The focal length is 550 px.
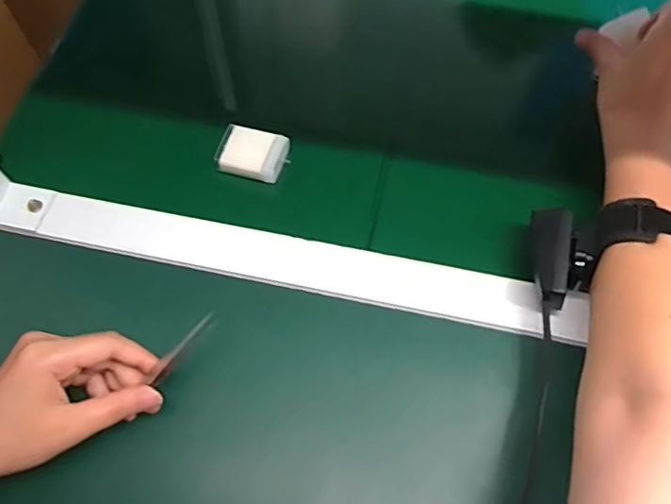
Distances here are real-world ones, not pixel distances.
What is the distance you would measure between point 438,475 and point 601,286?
0.556 ft

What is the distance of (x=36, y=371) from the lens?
32.5cm

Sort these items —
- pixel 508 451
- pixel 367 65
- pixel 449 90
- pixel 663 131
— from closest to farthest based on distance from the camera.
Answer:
pixel 508 451
pixel 663 131
pixel 449 90
pixel 367 65

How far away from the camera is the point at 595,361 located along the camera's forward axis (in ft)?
1.073

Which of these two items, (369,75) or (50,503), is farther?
(369,75)

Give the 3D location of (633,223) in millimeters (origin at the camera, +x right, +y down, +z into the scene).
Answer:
(187, -18, 348)

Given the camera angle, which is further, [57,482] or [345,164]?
[345,164]

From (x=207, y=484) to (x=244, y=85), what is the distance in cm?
154.7

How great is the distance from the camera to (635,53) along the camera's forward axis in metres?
0.438

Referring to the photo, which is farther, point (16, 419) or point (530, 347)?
point (530, 347)

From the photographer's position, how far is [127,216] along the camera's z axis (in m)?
0.462

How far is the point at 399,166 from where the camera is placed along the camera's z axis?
469 millimetres

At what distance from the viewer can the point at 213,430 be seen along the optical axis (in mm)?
404

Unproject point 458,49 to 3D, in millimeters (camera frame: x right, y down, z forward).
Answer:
(344, -566, 1553)

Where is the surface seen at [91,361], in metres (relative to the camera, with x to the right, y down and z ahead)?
(-0.149, 0.066, 0.339)

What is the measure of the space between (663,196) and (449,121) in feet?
4.154

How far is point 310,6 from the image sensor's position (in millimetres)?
1664

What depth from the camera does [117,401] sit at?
1.141 feet

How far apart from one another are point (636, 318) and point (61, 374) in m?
0.335

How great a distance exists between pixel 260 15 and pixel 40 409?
5.107 feet

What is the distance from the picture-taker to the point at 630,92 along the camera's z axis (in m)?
0.438

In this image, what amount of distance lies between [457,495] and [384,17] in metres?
1.506

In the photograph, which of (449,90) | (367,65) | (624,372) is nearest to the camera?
(624,372)
